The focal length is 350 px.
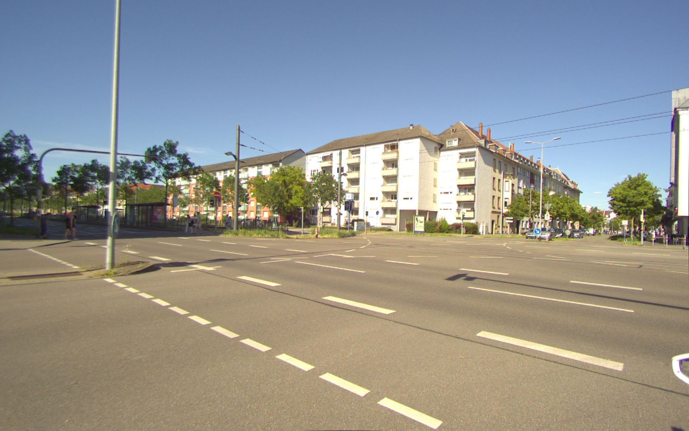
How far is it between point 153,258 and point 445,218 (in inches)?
2155

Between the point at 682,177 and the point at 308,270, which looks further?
the point at 682,177

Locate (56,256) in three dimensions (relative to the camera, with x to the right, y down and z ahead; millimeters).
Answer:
(-9385, 1198, 11407)

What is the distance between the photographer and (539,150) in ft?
118

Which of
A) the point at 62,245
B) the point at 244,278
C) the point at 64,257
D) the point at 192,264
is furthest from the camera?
the point at 62,245

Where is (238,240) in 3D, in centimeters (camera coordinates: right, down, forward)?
(-655, 127, 2121)

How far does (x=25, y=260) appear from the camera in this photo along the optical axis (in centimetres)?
1046

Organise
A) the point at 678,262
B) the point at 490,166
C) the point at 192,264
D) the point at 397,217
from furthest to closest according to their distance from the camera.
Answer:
the point at 490,166 → the point at 397,217 → the point at 678,262 → the point at 192,264

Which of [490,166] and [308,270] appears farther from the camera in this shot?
[490,166]

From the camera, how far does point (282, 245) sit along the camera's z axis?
17860 millimetres

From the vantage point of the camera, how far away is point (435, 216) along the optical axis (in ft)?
203

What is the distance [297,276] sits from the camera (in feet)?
28.5

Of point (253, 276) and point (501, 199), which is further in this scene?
point (501, 199)

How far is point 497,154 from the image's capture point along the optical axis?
65.7m

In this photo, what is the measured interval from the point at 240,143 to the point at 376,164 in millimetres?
37142

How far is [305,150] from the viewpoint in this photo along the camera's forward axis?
7442cm

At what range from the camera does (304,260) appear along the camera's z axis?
38.6 ft

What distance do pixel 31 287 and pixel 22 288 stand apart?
12cm

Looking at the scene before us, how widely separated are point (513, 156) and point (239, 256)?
77060mm

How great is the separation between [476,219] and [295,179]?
118 feet

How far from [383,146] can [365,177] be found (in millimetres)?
6198

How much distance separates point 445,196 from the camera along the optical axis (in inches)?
2396

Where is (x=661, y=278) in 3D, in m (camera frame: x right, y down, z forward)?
(8.53, 1.57, 9.57)
